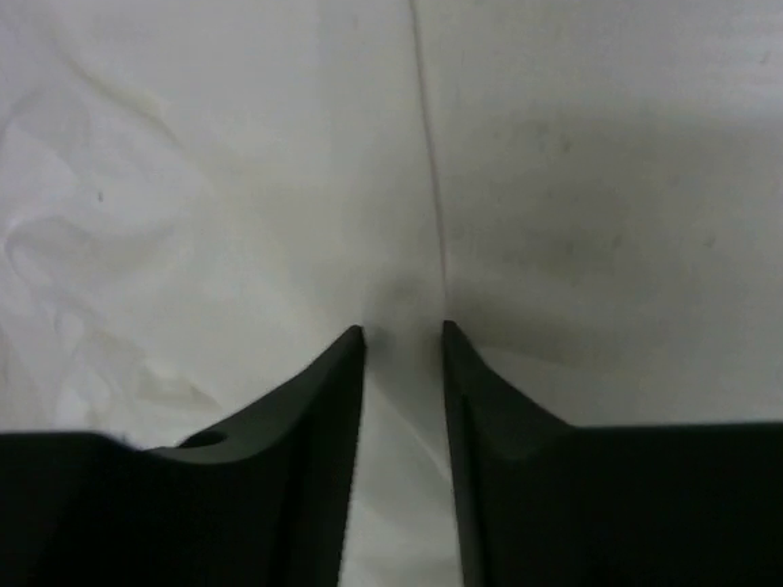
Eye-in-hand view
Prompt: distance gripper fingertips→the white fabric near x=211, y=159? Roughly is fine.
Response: 10 cm

